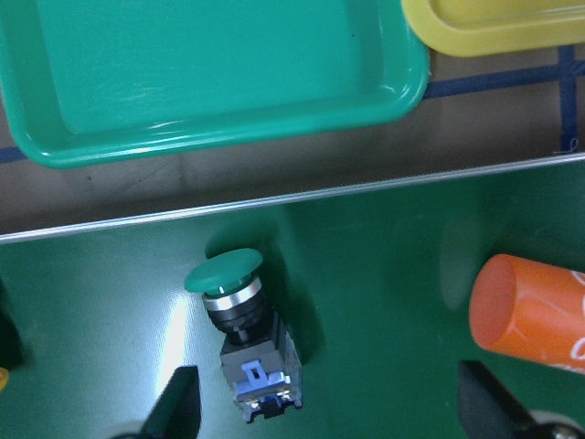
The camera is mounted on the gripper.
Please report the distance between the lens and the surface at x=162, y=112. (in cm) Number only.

27.2

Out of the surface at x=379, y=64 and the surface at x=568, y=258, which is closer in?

surface at x=568, y=258

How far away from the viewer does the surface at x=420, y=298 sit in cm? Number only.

21.8

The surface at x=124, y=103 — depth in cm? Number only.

27.1

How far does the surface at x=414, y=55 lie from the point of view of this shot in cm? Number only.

24.3

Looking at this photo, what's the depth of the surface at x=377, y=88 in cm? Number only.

26.0

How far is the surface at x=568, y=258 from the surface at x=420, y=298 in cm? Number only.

7.5

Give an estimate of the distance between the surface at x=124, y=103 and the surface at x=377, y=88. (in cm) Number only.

16.0

